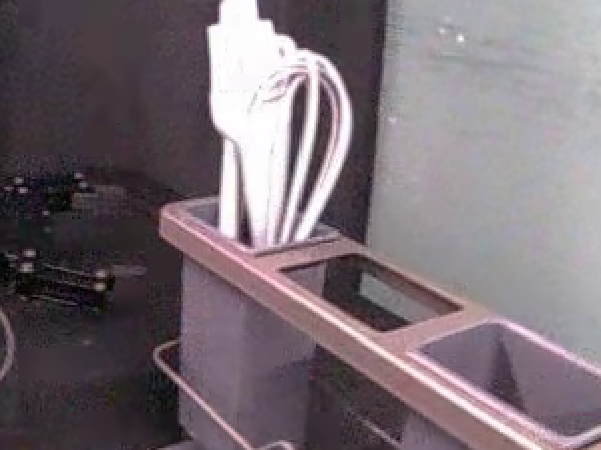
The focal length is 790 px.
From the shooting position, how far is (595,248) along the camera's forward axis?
0.840m

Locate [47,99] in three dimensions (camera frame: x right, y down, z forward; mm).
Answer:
(-289, -143, 881)

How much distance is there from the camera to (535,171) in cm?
87.9

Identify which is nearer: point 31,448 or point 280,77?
point 280,77

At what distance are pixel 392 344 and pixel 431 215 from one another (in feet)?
2.432

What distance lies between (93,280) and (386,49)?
0.642 meters

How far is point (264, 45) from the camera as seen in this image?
354mm

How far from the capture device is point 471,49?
911 mm

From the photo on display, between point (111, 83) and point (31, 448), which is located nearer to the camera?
point (31, 448)

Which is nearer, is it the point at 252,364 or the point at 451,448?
the point at 451,448

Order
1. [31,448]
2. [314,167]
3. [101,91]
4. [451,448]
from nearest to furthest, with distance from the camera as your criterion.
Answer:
[451,448] < [31,448] < [101,91] < [314,167]

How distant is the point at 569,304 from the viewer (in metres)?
0.876

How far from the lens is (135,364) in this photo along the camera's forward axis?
21.18 inches

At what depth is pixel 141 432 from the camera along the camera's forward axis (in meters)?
0.471

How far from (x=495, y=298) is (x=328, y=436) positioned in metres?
0.499

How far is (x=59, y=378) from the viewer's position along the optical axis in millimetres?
514

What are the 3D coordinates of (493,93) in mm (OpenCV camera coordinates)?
(208, -143, 901)

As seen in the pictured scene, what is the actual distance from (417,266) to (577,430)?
76.2 centimetres

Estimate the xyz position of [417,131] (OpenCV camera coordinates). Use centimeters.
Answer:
(13.9, -11.3, 99.0)

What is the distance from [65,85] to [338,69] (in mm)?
331

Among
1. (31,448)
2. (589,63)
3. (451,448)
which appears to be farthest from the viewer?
(589,63)

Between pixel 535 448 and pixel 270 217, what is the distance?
167mm

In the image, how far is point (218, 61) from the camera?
35.1 centimetres
